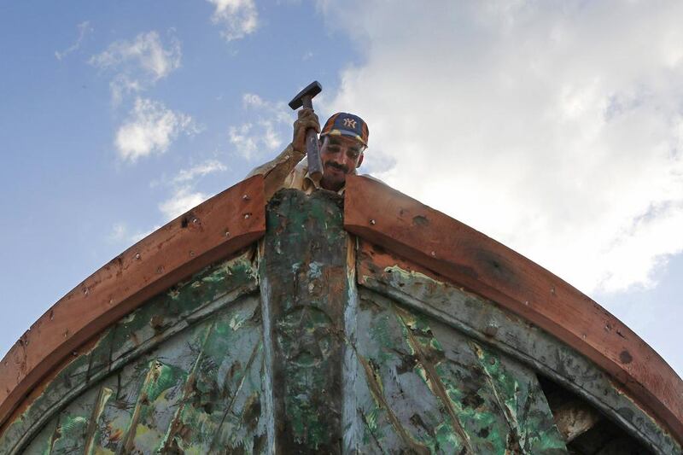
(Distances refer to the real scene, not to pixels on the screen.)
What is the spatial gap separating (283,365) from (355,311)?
1.12 feet

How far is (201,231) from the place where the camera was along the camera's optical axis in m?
3.04

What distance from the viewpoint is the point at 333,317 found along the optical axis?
2723 mm

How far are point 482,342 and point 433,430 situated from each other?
1.30 feet

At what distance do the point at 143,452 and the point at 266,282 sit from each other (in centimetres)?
77

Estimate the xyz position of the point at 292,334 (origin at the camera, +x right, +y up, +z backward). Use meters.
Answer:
(-0.16, -0.35, -2.70)

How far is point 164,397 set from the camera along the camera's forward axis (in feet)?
9.82

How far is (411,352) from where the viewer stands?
292cm

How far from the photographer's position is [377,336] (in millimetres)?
2900

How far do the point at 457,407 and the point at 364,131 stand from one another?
2.20 m

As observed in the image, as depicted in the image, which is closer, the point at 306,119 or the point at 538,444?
the point at 538,444

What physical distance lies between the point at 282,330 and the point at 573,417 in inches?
50.3

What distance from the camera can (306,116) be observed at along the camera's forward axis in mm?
3887

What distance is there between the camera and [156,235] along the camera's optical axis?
315 cm

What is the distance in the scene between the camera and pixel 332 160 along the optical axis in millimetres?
4551

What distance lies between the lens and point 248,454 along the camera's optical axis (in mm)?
2783

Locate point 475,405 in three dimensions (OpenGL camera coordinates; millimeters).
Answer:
(468, -622, -2891)

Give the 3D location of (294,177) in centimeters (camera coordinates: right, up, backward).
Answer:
(-27, 29, -480)

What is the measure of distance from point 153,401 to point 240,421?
38cm

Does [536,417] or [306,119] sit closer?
[536,417]
